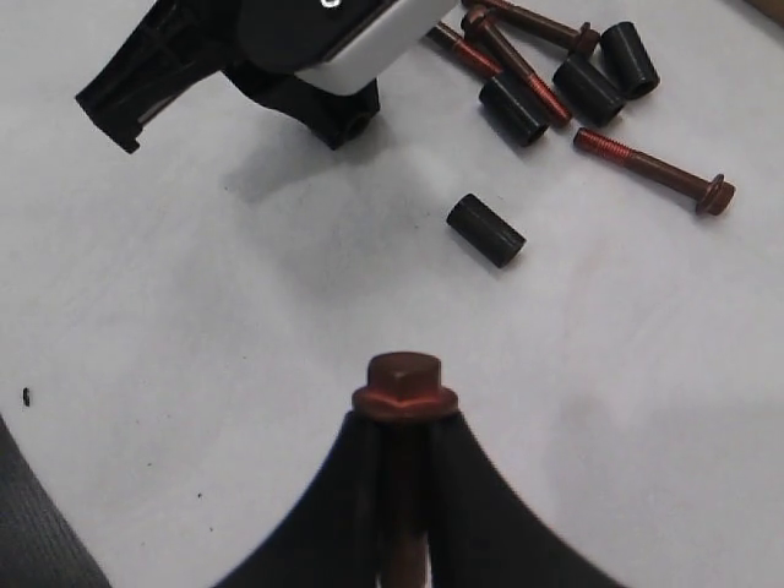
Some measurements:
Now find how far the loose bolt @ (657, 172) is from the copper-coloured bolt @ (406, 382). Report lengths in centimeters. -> Looks like 22.1 centimeters.
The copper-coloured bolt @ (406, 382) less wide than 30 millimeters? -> Yes.
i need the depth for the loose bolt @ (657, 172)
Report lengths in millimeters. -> Approximately 279 millimeters.
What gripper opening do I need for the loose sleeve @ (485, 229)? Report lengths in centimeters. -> Maybe 1.7 centimeters.
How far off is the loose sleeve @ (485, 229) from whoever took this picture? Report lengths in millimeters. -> It's 264 millimeters away.
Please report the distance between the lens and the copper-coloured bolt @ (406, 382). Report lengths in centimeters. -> It's 10.3 centimeters away.
